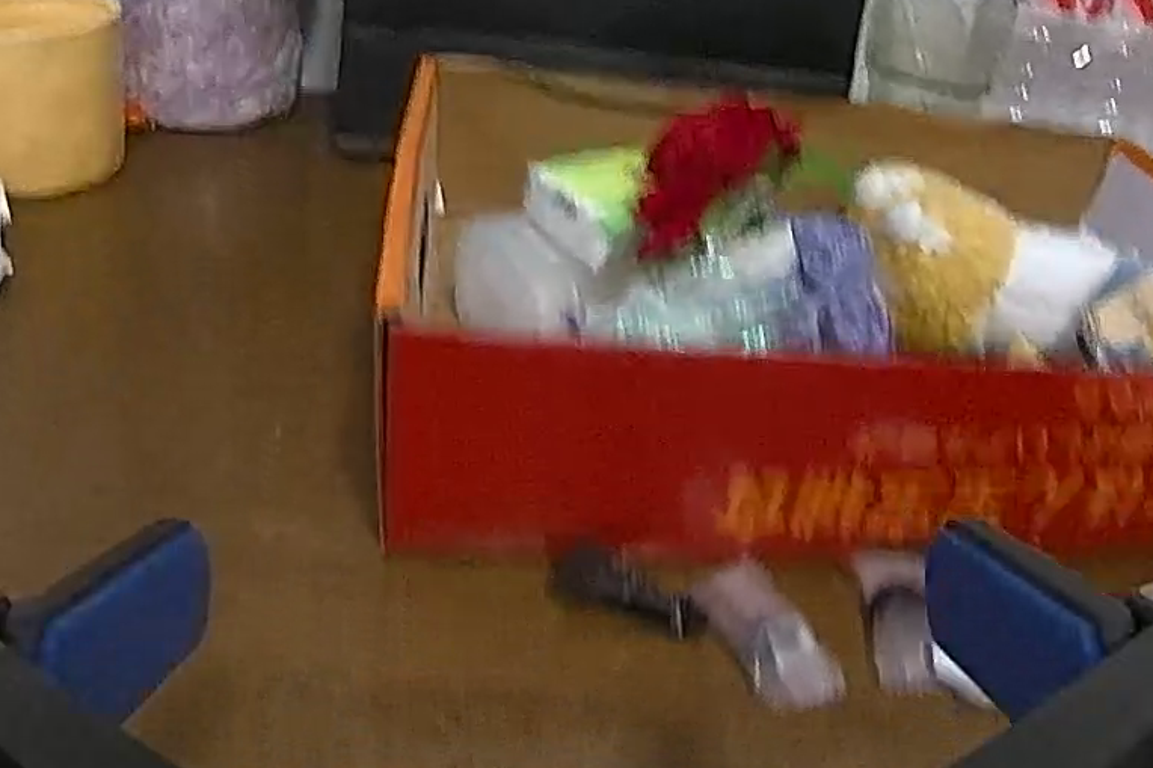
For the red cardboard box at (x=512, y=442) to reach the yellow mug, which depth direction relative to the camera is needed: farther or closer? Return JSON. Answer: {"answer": "farther"}
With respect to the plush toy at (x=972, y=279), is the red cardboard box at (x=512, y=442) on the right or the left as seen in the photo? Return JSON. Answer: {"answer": "left"}
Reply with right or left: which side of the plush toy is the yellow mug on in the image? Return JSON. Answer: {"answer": "left"}
